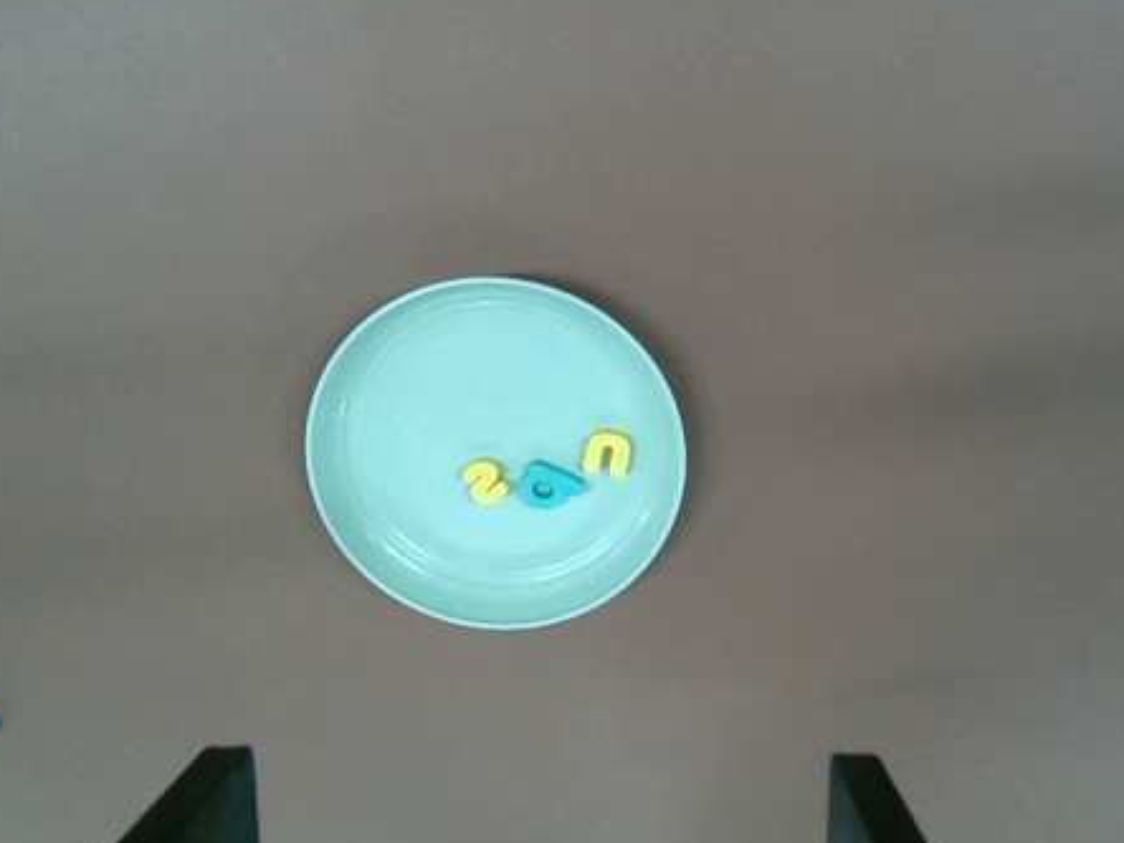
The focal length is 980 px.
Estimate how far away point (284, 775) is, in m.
0.62
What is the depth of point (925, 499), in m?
0.54
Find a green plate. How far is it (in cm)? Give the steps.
Position in the image: (408, 494)
Endpoints: (305, 453), (687, 453)
Size in pixels = 687 − 305 = 382 px
True size ≈ 20.0 cm
Distance from the camera = focal length × true size / size in pixels = 980 × 20.0 / 382 = 51.3 cm
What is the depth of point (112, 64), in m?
0.47
